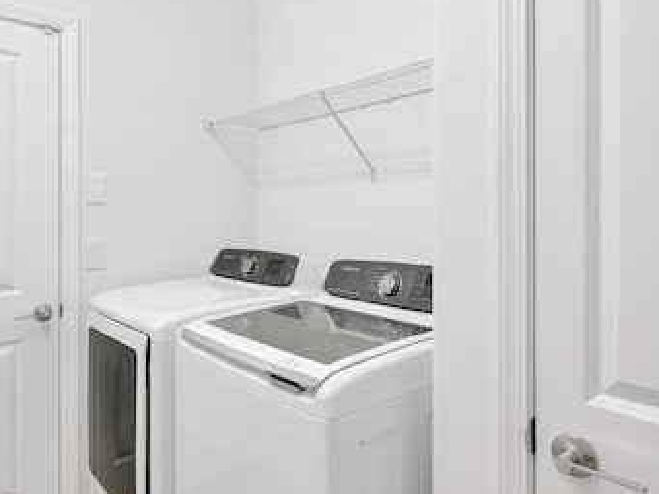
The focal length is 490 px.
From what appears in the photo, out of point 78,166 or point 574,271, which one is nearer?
point 574,271

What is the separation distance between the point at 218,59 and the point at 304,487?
2136mm

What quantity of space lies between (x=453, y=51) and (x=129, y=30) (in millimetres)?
1779

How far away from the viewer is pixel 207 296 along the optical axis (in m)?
1.90

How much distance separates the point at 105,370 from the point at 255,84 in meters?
1.64

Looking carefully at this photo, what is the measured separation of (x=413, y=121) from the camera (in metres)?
1.91

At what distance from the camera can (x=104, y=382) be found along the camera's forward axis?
1838mm

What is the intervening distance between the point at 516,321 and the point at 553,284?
95mm

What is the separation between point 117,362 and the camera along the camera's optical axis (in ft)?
5.67

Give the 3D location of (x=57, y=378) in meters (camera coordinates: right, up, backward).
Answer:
(-1.14, -0.54, -2.01)

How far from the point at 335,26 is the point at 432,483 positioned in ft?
6.15

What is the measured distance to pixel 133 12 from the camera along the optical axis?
217 centimetres

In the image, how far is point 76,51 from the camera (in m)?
1.99

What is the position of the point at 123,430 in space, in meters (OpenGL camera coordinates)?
(-0.72, -0.63, -1.69)

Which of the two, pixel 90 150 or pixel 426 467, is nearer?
pixel 426 467

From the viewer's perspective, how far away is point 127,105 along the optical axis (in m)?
2.17

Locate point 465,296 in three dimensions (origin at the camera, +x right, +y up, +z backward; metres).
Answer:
(0.27, -0.10, -1.00)

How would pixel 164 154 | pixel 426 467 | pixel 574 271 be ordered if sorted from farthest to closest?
pixel 164 154, pixel 426 467, pixel 574 271

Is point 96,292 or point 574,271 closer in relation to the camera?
point 574,271

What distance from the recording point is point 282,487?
1.09 metres

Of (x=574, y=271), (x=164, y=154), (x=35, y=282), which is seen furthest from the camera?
(x=164, y=154)

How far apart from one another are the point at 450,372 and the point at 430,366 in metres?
0.19

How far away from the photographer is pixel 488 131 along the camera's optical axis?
94 centimetres
